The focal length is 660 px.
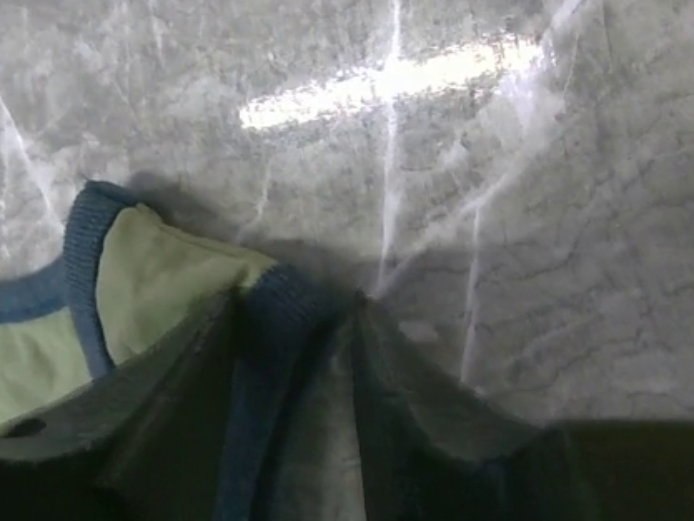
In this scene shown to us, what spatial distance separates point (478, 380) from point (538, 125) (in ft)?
0.18

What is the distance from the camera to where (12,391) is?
22.7cm

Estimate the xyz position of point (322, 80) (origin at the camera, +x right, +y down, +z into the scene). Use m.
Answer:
(-0.005, -0.039, 0.140)

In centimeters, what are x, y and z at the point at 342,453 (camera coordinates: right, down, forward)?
(-0.1, 4.9, 16.9)

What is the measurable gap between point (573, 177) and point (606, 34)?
1.01 inches

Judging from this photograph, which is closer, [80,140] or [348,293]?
[348,293]

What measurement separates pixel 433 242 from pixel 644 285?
4.1 centimetres

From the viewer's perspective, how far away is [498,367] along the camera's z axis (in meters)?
0.14

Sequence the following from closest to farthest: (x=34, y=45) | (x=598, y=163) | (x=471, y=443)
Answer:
(x=471, y=443)
(x=598, y=163)
(x=34, y=45)

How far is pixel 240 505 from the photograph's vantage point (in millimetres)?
173

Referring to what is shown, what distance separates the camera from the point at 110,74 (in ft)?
0.55

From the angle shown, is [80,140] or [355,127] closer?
[355,127]

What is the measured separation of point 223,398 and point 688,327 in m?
0.09

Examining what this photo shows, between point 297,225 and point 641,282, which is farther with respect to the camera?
point 297,225

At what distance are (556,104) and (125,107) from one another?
0.359 feet

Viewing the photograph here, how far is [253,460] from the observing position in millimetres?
167

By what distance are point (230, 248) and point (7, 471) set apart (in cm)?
11.9

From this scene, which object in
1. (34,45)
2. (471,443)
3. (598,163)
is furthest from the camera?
(34,45)

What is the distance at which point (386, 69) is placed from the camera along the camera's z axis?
5.22 inches

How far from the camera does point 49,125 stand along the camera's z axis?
18.6 centimetres

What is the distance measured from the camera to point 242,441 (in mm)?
167

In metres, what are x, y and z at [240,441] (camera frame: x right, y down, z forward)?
(-0.027, 0.046, 0.168)

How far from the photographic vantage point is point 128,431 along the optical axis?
0.245 ft
